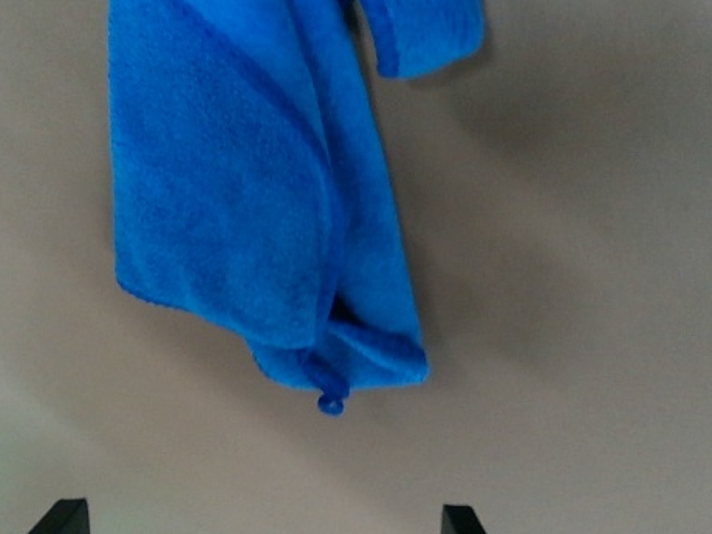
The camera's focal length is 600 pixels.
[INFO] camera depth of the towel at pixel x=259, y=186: 195 millimeters
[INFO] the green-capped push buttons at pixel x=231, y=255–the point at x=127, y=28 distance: Not in this picture
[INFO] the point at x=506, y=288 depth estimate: 206 millimeters
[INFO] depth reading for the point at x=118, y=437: 305 millimeters
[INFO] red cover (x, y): Not in view
